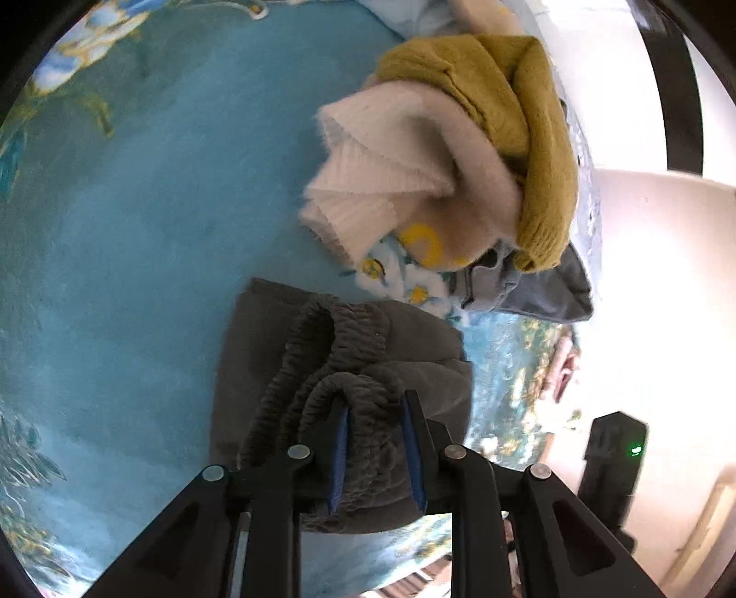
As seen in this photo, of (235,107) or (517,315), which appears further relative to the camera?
(517,315)

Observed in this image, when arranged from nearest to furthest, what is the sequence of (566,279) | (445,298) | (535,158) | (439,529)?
(535,158) < (445,298) < (566,279) < (439,529)

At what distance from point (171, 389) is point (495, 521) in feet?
0.616

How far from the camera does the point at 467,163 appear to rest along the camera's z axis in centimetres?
18.1

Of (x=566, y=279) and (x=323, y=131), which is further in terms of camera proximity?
(x=566, y=279)

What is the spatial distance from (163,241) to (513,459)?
0.836 metres

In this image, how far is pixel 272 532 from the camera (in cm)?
4.8

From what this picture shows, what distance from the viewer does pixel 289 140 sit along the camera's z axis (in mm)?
168

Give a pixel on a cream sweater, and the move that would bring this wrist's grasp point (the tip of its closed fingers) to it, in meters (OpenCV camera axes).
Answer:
(405, 185), offset (0.025, -0.141, 0.068)

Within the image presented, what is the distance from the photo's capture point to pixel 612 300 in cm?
125.4

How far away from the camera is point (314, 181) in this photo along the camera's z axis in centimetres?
16.6

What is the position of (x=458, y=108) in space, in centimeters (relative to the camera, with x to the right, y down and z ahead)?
(5.7, -14.3, 14.2)

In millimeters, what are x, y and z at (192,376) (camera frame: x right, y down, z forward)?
(-118, 35, 157)

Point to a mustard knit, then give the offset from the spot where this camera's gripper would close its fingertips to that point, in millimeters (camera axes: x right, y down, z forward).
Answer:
[520,129], offset (120, -191, 34)

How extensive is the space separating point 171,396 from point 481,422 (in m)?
0.450

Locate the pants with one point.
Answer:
[415, 359]

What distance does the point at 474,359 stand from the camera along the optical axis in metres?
0.377

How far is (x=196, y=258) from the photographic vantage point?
14.8 cm

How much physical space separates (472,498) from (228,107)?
9.49 inches

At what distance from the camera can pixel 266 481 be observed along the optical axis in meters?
0.065
